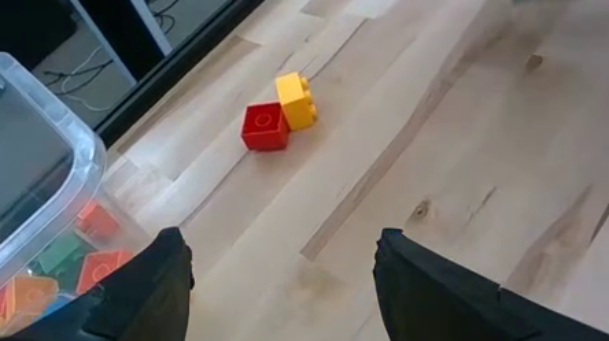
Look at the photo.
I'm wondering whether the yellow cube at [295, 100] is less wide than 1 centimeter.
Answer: no
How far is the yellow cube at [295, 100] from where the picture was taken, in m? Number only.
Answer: 0.337
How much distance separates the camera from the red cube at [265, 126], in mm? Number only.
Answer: 347
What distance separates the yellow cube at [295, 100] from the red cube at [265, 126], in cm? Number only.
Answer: 3.1
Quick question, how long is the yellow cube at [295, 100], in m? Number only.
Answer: 0.045
